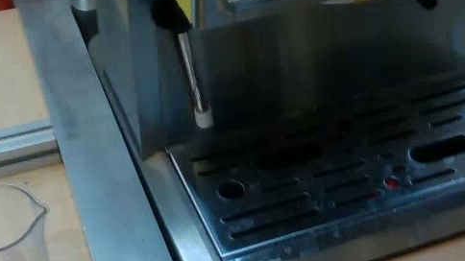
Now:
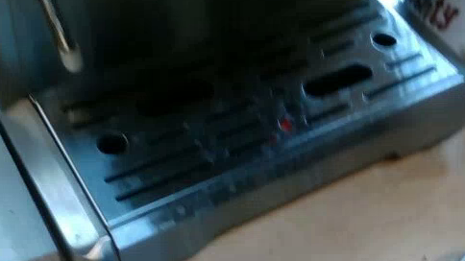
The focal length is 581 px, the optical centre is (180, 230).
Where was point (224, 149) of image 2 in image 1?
[331, 201]
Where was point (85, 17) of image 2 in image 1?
[219, 85]
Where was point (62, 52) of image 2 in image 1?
[197, 112]
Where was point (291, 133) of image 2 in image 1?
[396, 192]
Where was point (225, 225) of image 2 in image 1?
out of view
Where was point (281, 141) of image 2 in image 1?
[386, 198]
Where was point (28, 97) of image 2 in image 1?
[164, 149]
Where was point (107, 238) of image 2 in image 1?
out of view
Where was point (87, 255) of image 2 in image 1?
out of view
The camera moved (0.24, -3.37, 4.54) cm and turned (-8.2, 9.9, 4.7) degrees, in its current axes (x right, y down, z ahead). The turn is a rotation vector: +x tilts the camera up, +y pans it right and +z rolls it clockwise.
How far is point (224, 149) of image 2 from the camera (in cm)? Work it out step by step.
Same point in image 1: (331, 201)
Lens distortion: small
Without the rotation = (331, 201) rotated by (8.2, -9.9, -4.7) degrees = (223, 110)
Disparity in y = 110 − 149 = -39 px
Pixels from centre = 110 − 230 = -120 px
Depth = (focal length × move down − pixels from centre × move ahead) / disparity = (581 × (-3.37) − (-120) × 4.54) / (-39) = (-1957.97 − (-544.8)) / (-39) = -1413.17 / (-39) = 36.2 cm
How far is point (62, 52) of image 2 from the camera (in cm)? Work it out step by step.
Same point in image 1: (197, 112)
Lens distortion: small
Without the rotation = (197, 112) rotated by (8.2, -9.9, -4.7) degrees = (81, 23)
Disparity in y = 23 − 52 = -29 px
Pixels from centre = 23 − 230 = -207 px
Depth = (focal length × move down − pixels from centre × move ahead) / disparity = (581 × (-3.37) − (-207) × 4.54) / (-29) = (-1957.97 − (-939.78)) / (-29) = -1018.19 / (-29) = 35.1 cm
